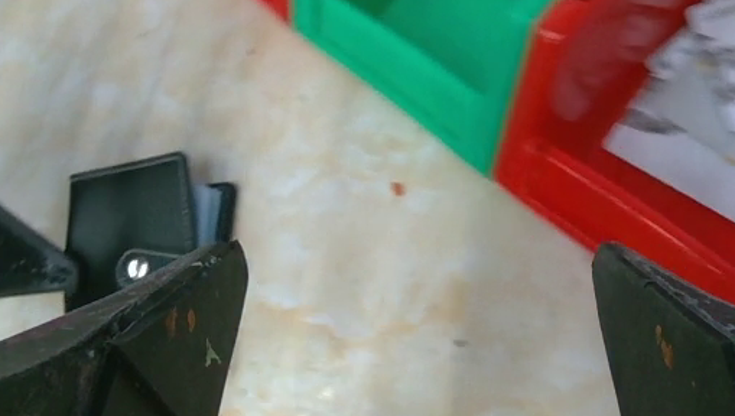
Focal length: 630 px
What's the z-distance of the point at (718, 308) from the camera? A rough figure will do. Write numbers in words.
ten centimetres
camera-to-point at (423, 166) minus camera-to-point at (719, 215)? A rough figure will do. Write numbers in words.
six centimetres
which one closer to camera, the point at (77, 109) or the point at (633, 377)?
the point at (633, 377)
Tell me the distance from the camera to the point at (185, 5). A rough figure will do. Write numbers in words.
thirty-seven centimetres
